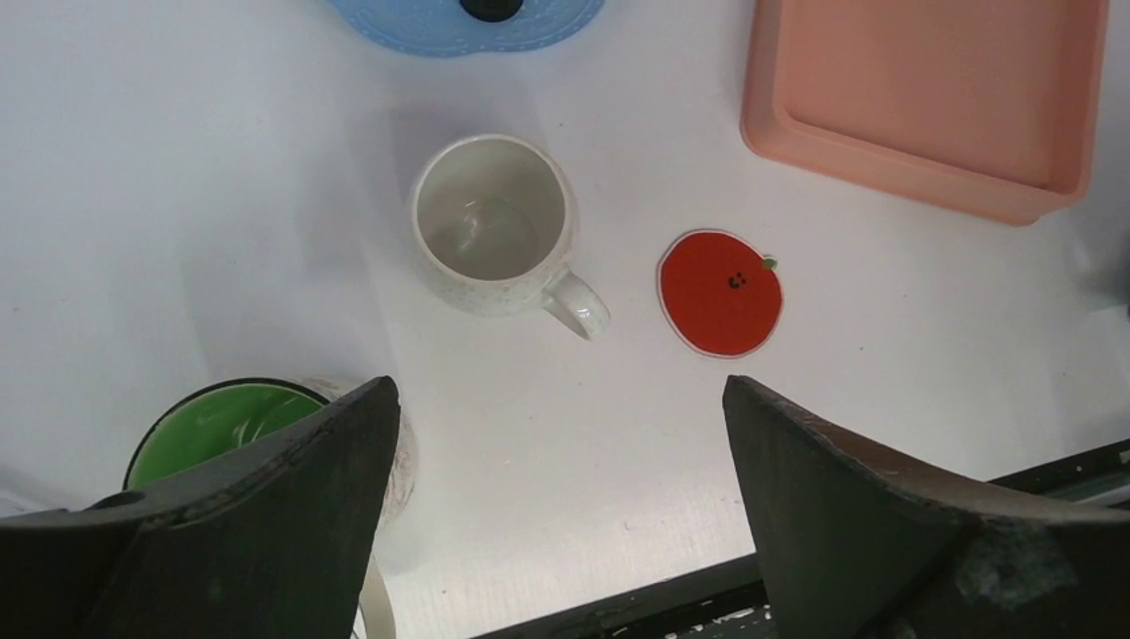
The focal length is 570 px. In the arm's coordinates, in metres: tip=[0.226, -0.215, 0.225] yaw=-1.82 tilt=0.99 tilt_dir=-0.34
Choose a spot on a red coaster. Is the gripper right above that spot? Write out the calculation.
Red coaster: at (720, 286)
Spot straight below the gripper: (520, 383)
Gap right in the picture ≈ 0.133 m
Gap up in the picture ≈ 0.063 m
Picture right, in the arm's axes = (cos(yaw), sin(yaw)) = (cos(-1.82), sin(-1.82)) = (-0.247, -0.969)
Picture up, in the arm's axes = (-sin(yaw), cos(yaw)) = (0.969, -0.247)
Move = gap right × picture right + gap up × picture up = 0.133 × (-0.247, -0.969) + 0.063 × (0.969, -0.247) = (0.028, -0.144) m
New position = tip + move = (0.226, -0.215) + (0.028, -0.144) = (0.254, -0.359) m
Distance to move = √(0.028² + (-0.144)²) = 0.147 m
Lined up (within 0.02 m)? 0.147 ≥ 0.02, so no
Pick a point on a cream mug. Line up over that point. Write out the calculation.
Cream mug: at (492, 196)
Spot straight below the gripper: (520, 383)
Gap right in the picture ≈ -0.018 m
Gap up in the picture ≈ 0.112 m
Picture right, in the arm's axes = (cos(yaw), sin(yaw)) = (cos(-1.82), sin(-1.82)) = (-0.247, -0.969)
Picture up, in the arm's axes = (-sin(yaw), cos(yaw)) = (0.969, -0.247)
Move = gap right × picture right + gap up × picture up = -0.018 × (-0.247, -0.969) + 0.112 × (0.969, -0.247) = (0.113, -0.010) m
New position = tip + move = (0.226, -0.215) + (0.113, -0.010) = (0.339, -0.225) m
Distance to move = √(0.113² + (-0.010)²) = 0.113 m
Lined up before the move (within 0.02 m)? 0.113 ≥ 0.02, so no
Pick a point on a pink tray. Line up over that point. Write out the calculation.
Pink tray: at (924, 99)
Spot straight below the gripper: (520, 383)
Gap right in the picture ≈ 0.280 m
Gap up in the picture ≈ 0.195 m
Picture right, in the arm's axes = (cos(yaw), sin(yaw)) = (cos(-1.82), sin(-1.82)) = (-0.247, -0.969)
Picture up, in the arm's axes = (-sin(yaw), cos(yaw)) = (0.969, -0.247)
Move = gap right × picture right + gap up × picture up = 0.280 × (-0.247, -0.969) + 0.195 × (0.969, -0.247) = (0.120, -0.319) m
New position = tip + move = (0.226, -0.215) + (0.120, -0.319) = (0.346, -0.534) m
Distance to move = √(0.120² + (-0.319)²) = 0.341 m
Lined up before the move (within 0.02 m)? 0.341 ≥ 0.02, so no
